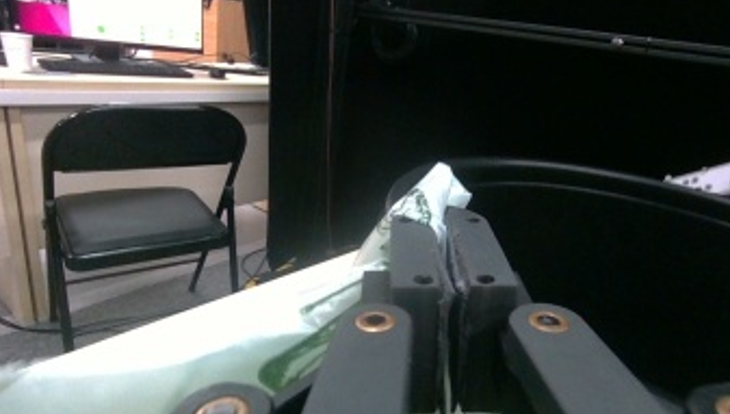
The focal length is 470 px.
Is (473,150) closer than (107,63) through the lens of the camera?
Yes

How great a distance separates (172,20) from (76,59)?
33.3cm

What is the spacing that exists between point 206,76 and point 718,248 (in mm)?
1691

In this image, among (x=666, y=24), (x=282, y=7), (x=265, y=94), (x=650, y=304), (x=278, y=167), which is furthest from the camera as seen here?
(x=265, y=94)

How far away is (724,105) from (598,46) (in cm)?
29.7

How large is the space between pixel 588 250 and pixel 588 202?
30 millimetres

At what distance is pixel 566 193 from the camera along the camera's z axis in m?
0.288

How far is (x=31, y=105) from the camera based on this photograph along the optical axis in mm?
1251

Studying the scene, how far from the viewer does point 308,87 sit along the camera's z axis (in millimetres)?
1498

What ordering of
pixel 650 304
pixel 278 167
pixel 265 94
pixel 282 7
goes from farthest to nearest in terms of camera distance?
1. pixel 265 94
2. pixel 278 167
3. pixel 282 7
4. pixel 650 304

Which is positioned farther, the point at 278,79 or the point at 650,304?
the point at 278,79

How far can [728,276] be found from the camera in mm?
258

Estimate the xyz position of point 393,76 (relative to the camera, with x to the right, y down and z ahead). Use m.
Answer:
(0.093, -0.422, 1.527)

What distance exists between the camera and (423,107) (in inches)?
57.76

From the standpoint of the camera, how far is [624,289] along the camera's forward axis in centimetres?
28.4

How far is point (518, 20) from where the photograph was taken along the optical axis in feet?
4.027

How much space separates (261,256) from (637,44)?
59.76 inches

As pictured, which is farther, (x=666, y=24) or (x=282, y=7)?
(x=282, y=7)

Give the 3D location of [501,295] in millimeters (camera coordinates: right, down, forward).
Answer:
(23, 15, 78)

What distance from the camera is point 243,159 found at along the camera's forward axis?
179.2cm

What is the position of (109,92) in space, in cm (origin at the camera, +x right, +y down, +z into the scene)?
(-71.7, -32.3, 135.6)

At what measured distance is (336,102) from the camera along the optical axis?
5.120ft

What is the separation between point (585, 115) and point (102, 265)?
123.7 cm
